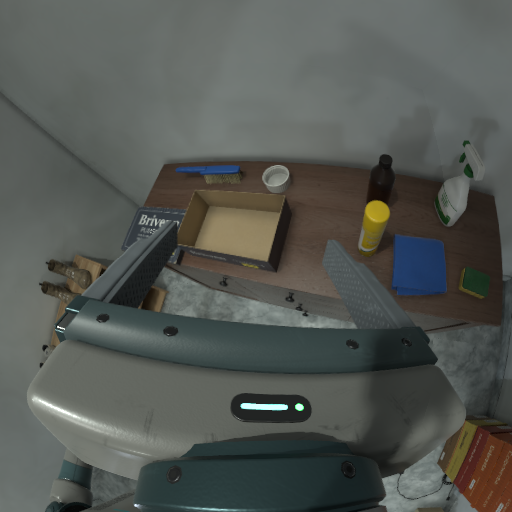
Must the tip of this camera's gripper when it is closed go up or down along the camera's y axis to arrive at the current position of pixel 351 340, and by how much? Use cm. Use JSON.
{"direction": "down", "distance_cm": 3.9}

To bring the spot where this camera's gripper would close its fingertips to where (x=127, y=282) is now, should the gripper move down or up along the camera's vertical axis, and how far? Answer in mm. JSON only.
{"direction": "down", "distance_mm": 24}

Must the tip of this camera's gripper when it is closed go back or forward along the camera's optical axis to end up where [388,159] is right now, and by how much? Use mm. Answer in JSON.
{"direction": "forward", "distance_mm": 299}

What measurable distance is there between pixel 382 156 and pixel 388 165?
1.09 inches

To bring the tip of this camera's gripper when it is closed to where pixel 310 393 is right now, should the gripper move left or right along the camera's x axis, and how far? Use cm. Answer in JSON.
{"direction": "right", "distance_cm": 1.7}

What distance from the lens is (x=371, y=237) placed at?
0.53 metres

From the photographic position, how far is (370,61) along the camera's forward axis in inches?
15.41

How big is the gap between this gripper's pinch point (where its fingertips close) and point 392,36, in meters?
0.54

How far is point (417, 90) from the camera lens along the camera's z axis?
1.334 feet

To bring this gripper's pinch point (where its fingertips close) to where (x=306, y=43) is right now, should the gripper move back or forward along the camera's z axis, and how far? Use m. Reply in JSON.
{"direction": "forward", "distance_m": 0.193}

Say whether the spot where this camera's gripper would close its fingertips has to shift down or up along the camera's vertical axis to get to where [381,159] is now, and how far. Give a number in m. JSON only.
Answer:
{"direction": "up", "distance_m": 0.223}

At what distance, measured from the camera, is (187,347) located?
6.5 centimetres

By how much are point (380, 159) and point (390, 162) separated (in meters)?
0.03

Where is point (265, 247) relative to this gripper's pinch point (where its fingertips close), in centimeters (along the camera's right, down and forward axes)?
(3.2, -1.5, 54.8)

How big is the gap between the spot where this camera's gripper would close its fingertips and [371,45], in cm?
52.9

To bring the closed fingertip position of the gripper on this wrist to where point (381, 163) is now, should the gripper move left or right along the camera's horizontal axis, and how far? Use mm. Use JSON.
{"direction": "right", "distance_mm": 308}

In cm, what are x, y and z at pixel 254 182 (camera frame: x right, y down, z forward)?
(-0.5, -26.4, 85.8)

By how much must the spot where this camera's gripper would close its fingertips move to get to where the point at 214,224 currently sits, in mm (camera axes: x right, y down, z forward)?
(-142, -99, 637)

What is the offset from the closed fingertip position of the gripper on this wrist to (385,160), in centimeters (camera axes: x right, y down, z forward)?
(31.6, -22.0, 30.0)

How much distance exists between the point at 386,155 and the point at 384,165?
0.097 feet
